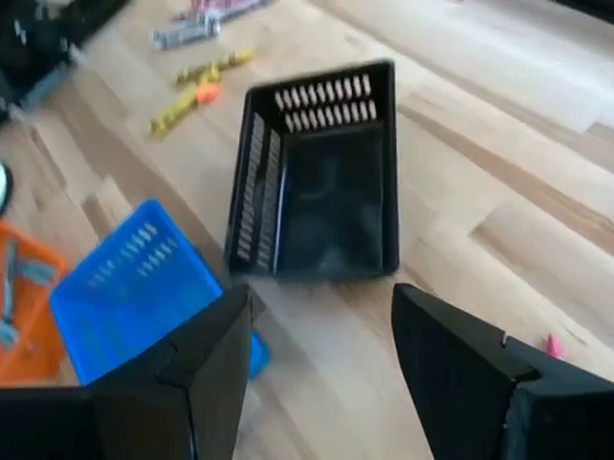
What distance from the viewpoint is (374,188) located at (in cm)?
31.4

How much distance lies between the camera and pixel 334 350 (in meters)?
0.281

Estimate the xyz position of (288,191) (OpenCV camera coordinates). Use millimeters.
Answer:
(-16, -32, 337)

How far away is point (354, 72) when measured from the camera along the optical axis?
0.296m

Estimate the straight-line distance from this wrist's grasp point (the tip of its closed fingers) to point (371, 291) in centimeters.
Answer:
18.4

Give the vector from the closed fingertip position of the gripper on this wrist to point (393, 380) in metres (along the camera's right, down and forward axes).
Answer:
(0.049, 0.076, 0.153)

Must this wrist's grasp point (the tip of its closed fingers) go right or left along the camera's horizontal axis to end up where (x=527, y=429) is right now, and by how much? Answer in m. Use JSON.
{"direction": "right", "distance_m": 0.024}

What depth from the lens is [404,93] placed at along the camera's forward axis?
338 mm

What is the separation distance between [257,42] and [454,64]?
0.642 ft

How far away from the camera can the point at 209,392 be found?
6.5 centimetres

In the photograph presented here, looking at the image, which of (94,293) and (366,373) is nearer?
(366,373)

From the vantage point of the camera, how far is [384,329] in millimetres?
276

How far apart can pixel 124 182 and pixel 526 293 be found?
14.15 inches

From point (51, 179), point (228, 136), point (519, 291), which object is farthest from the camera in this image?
point (51, 179)

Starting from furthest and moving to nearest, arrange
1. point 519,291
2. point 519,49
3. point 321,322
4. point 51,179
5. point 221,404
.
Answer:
point 51,179 → point 519,49 → point 321,322 → point 519,291 → point 221,404

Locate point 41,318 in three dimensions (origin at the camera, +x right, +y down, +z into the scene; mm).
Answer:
(-205, 69, 308)

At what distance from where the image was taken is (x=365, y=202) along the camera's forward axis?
1.025 feet

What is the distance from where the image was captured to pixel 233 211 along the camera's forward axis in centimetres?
28.4

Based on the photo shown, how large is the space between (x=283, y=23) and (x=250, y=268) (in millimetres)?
269

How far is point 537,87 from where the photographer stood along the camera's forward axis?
0.998 ft

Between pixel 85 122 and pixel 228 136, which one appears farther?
pixel 85 122

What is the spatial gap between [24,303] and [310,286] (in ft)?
0.946

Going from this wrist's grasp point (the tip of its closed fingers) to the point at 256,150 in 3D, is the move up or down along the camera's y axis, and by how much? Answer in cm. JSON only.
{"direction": "up", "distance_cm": 7.9}

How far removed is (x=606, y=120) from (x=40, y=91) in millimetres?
596

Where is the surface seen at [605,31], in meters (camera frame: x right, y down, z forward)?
(0.214, -0.143, 0.304)

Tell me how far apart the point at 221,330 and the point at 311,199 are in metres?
0.257

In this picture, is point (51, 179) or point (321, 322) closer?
point (321, 322)
